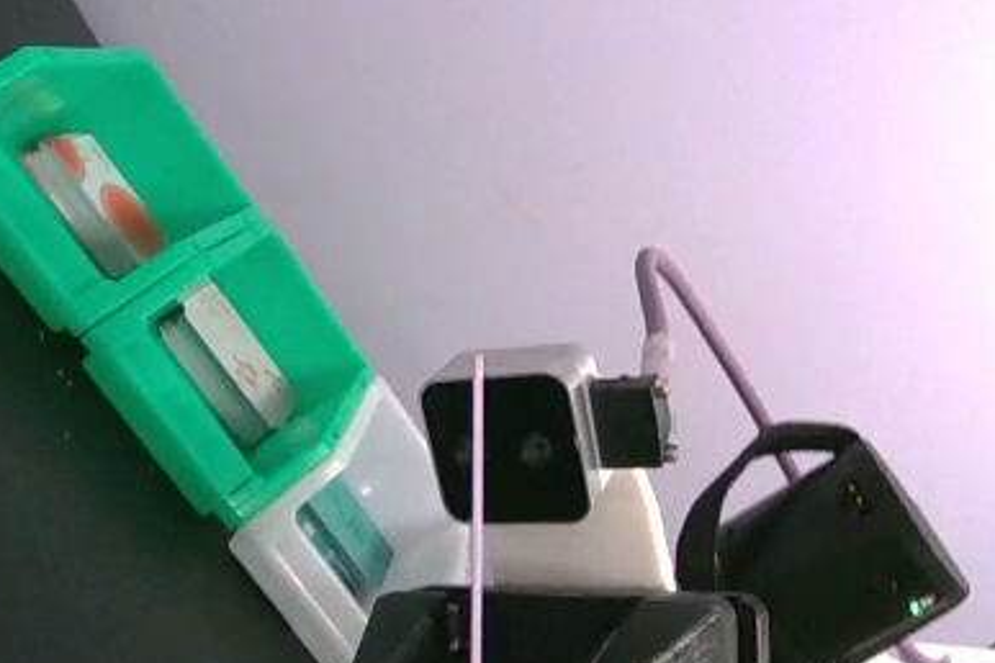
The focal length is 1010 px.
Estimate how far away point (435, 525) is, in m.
0.678
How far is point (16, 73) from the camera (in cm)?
46.5
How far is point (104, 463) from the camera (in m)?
0.486
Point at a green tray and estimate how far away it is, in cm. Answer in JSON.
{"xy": [101, 91], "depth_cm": 58.0}
